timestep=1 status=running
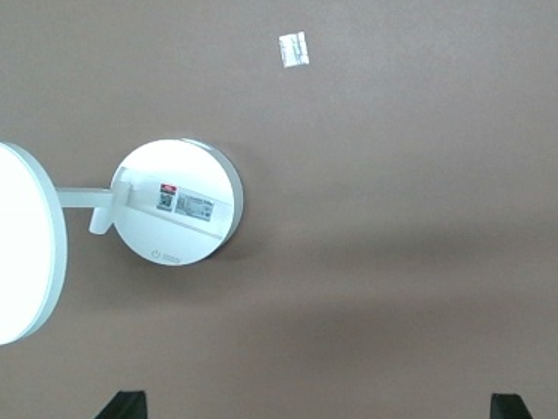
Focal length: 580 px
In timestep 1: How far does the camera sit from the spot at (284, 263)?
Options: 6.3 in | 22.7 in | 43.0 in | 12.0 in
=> 22.7 in
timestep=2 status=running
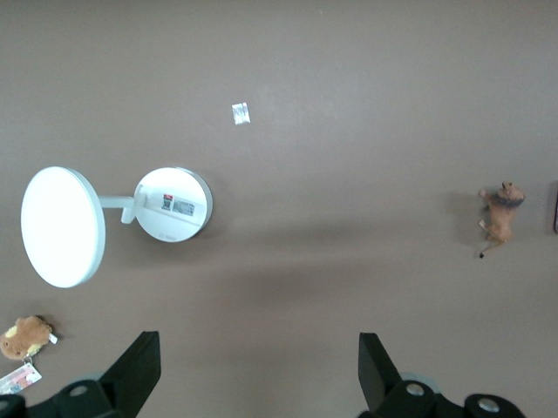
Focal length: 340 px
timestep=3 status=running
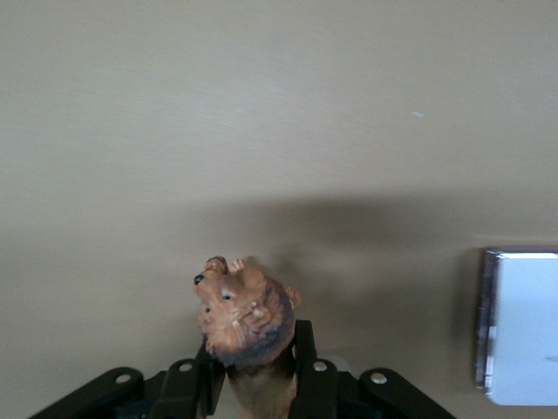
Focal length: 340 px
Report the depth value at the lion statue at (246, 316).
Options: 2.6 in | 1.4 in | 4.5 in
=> 4.5 in
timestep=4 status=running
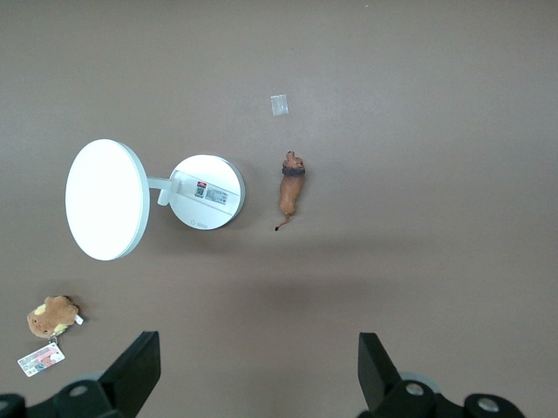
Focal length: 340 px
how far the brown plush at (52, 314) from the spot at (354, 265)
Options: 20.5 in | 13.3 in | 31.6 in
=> 20.5 in
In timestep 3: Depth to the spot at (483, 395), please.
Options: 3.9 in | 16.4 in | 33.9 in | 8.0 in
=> 8.0 in
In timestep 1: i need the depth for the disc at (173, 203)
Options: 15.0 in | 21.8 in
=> 21.8 in
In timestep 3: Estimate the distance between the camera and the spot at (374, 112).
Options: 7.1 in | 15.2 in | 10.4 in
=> 7.1 in
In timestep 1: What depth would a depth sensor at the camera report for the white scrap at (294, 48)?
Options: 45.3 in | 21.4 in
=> 21.4 in
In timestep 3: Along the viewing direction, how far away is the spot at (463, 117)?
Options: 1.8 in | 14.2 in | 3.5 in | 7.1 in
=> 7.1 in
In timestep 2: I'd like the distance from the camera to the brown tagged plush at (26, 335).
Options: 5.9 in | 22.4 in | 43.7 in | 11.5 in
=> 22.4 in
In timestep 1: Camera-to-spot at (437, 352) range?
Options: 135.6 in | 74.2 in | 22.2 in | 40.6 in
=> 22.2 in
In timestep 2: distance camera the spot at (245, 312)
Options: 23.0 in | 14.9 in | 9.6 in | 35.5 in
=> 23.0 in
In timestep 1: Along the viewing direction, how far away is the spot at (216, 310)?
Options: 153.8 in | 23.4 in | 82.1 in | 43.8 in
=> 23.4 in
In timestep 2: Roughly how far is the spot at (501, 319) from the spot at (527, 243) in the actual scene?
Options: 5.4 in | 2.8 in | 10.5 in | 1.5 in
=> 5.4 in
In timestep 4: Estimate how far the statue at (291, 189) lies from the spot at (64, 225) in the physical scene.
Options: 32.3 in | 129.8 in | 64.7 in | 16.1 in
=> 16.1 in
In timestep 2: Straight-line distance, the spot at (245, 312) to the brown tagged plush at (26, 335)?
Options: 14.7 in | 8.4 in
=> 14.7 in
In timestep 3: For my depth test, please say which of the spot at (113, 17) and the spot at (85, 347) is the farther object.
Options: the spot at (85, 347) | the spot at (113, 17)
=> the spot at (85, 347)
